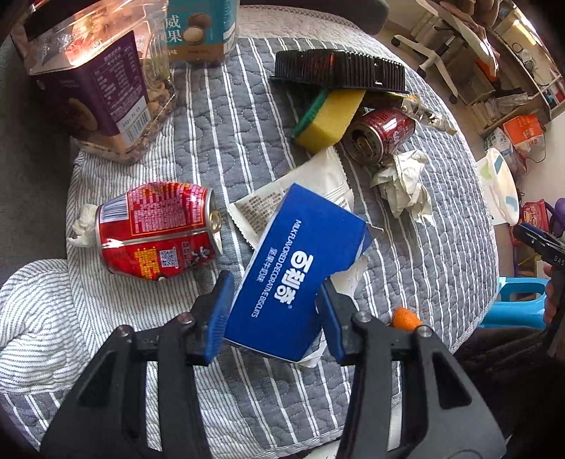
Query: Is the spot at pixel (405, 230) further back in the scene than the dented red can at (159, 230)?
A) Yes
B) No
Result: A
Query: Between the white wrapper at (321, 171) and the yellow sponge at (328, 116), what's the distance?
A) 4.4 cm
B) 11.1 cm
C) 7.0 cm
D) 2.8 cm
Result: A
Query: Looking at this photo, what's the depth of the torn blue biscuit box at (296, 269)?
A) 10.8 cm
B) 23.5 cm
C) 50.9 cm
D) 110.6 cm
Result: A
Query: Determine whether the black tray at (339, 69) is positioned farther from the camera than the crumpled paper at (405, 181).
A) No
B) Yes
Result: A
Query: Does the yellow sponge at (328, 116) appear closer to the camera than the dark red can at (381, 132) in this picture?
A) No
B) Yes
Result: B
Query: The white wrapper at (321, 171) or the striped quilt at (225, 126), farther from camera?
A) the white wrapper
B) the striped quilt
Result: B
